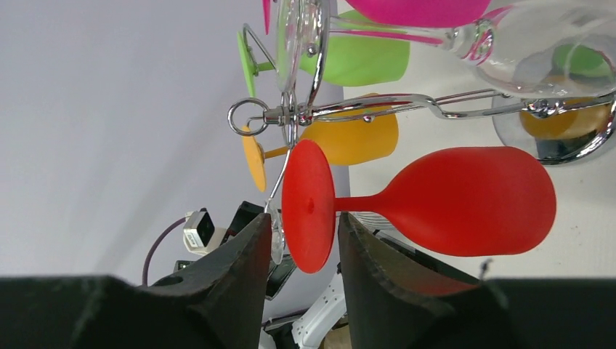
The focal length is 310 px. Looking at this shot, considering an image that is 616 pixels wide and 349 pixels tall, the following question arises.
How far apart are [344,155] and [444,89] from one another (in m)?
0.27

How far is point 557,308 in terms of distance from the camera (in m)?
0.03

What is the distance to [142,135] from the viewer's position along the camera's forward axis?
2.545ft

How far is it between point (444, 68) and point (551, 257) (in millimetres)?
317

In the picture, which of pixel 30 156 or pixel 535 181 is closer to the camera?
pixel 535 181

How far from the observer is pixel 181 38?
77.1cm

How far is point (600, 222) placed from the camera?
332 millimetres

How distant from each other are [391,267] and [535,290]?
0.05 meters

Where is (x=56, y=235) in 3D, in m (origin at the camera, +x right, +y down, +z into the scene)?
(-0.611, 0.142, 0.751)

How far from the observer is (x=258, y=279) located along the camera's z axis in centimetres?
10.3

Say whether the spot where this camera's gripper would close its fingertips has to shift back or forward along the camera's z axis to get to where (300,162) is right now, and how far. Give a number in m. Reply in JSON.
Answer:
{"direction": "forward", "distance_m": 0.030}

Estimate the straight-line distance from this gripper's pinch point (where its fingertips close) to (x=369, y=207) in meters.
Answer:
0.06

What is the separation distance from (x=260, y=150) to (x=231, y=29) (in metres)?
0.61

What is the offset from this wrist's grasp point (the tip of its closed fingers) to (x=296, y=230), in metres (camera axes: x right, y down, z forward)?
(-0.006, 0.013, 0.033)

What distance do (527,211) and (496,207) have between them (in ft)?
0.08

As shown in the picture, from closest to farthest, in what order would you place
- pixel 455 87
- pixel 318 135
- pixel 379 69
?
1. pixel 379 69
2. pixel 318 135
3. pixel 455 87

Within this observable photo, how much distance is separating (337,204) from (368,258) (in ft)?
0.32

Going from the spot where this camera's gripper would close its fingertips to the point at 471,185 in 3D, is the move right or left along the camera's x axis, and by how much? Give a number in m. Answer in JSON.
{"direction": "right", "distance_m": 0.101}

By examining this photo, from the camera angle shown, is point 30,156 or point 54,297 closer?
point 54,297

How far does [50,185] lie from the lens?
73.1 centimetres

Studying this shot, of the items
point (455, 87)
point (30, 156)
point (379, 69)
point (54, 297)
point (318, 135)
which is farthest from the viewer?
point (30, 156)

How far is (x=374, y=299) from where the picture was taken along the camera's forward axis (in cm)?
7.2

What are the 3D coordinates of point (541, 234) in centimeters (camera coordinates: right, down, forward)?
(15.6, 3.8, 20.8)

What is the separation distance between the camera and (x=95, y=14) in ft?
2.32

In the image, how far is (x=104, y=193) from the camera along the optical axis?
2.523ft

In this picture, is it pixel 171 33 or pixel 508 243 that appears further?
pixel 171 33

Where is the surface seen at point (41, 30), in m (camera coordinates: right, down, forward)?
(-0.587, -0.321, 0.682)
